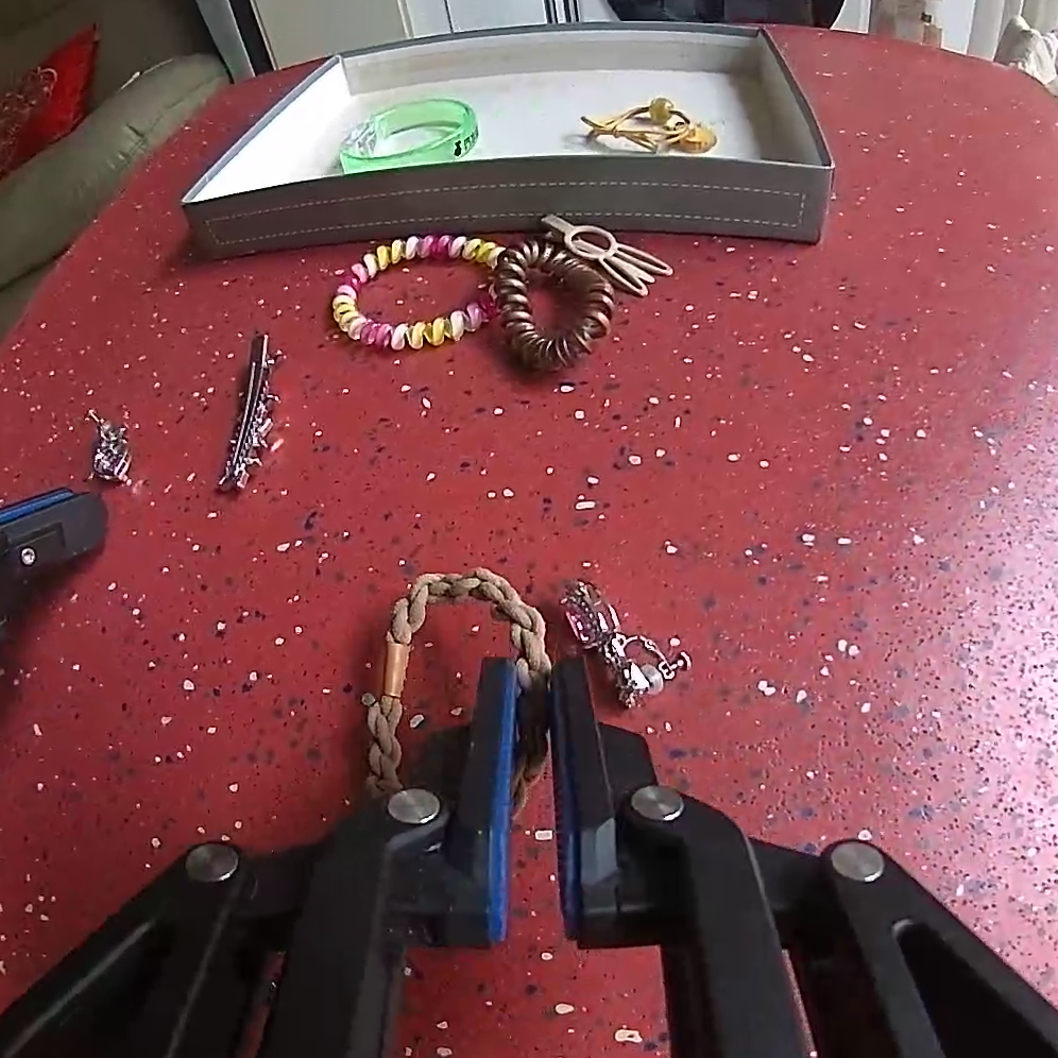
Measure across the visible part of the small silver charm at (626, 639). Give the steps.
True size: about 3.0 cm
Edge pixels: (585, 582), (661, 688)
Apparent size = sqrt((661 - 585)^2 + (688 - 582)^2) = 130 px
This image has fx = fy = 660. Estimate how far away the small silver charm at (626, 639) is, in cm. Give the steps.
Depth = focal length * true size / apparent size = 660 * 3.0 / 130 = 15.2 cm
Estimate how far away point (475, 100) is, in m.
0.34
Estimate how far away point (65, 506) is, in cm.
17.4
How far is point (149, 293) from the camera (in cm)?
28.7
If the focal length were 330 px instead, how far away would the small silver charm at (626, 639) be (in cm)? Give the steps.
Depth = focal length * true size / apparent size = 330 * 3.0 / 130 = 7.6 cm
